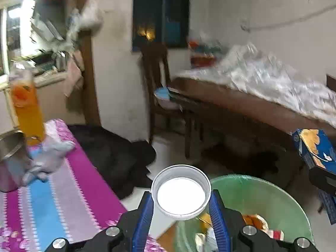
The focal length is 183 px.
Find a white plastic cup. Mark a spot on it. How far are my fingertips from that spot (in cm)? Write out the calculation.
Where the fingertips would meet: pixel (181, 200), depth ≈ 13.1 cm
White plastic cup: pixel (180, 195), depth ≈ 12.8 cm
Ahead = object depth − fingertip depth = 12.8 − 13.1 = -0.3 cm
Right of the fingertips ≈ -0.1 cm
Down from the fingertips ≈ -0.4 cm
Distance = √(ahead² + right² + down²) = √((-0.3)² + (-0.1)² + (-0.4)²) = 0.5 cm
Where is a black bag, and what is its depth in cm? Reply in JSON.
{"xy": [118, 159], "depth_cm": 132.6}
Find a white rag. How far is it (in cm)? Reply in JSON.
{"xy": [51, 155], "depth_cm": 34.6}
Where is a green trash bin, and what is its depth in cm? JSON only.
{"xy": [293, 209], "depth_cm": 30.9}
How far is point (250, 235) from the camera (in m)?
0.068
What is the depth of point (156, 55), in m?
1.474
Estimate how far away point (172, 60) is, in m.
1.722
